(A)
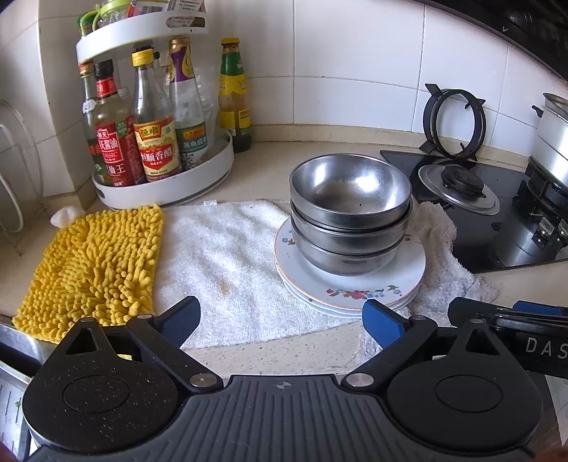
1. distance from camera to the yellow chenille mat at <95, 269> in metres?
about 0.280 m
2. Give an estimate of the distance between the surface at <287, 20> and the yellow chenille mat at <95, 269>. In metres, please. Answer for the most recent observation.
about 0.607 m
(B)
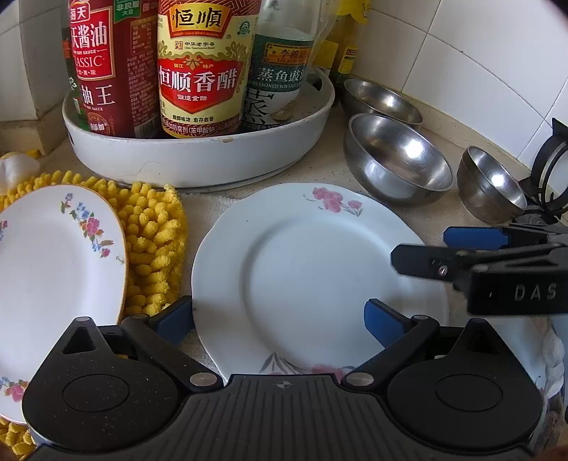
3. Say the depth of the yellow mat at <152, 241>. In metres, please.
about 0.152 m
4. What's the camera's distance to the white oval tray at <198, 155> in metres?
about 0.165 m
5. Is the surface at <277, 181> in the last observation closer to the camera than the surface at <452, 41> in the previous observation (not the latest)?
yes
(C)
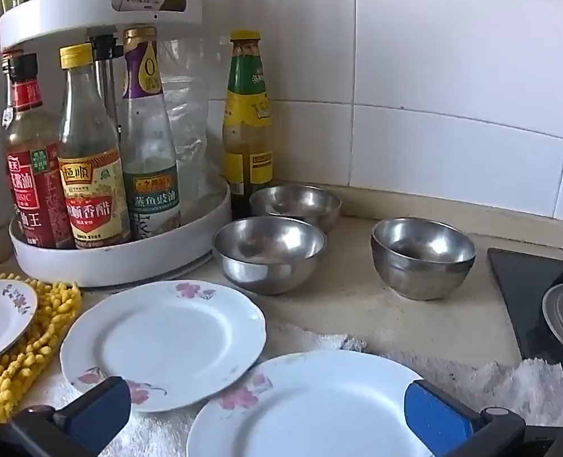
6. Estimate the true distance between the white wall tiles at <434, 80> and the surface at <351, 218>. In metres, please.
about 0.236 m
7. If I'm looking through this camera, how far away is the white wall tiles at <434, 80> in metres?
about 0.529 m
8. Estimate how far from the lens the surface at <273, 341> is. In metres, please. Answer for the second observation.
about 0.141 m
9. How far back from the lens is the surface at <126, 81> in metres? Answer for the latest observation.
about 0.385 m
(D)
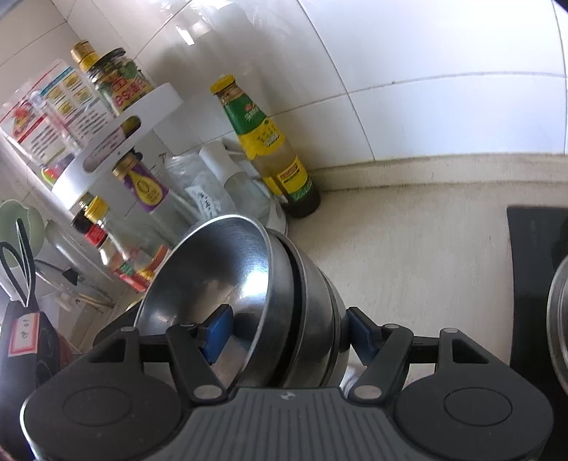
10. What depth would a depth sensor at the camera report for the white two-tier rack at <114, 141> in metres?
about 0.258 m
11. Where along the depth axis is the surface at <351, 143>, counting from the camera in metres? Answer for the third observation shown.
about 0.596 m
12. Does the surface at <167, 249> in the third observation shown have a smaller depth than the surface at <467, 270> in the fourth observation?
no
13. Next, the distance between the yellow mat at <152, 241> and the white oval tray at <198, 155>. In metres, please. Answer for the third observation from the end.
about 0.064 m
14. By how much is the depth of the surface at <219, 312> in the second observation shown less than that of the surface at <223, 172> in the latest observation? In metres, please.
0.336 m
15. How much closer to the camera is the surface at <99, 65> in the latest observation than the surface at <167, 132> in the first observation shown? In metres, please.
0.121 m
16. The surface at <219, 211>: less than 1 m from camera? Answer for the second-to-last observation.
yes
